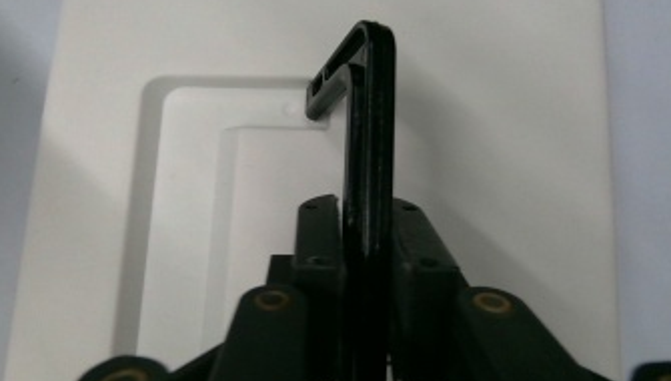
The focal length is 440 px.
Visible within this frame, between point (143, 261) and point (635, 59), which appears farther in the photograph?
point (635, 59)

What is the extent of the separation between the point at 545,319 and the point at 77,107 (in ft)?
0.525

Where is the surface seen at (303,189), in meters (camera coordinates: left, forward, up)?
(0.010, 0.132, 0.000)

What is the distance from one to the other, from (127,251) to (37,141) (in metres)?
0.070

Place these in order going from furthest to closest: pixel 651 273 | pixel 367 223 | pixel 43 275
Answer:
pixel 651 273 > pixel 43 275 > pixel 367 223

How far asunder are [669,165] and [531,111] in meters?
0.056

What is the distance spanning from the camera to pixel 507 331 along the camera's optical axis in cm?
6.3

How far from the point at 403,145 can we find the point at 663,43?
10.3 cm

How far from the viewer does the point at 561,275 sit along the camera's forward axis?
0.134 m

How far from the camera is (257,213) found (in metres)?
0.131

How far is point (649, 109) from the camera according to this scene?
6.22 inches

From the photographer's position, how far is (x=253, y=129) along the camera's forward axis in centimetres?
13.5

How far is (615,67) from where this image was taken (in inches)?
6.44

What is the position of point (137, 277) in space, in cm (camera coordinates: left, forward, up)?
(6.2, 13.1, -2.7)

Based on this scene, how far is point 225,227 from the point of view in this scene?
0.133 m

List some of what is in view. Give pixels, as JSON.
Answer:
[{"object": "thin black plastic handle", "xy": [367, 109]}]

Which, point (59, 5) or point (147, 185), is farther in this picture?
point (59, 5)

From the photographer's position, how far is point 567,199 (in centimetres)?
13.7
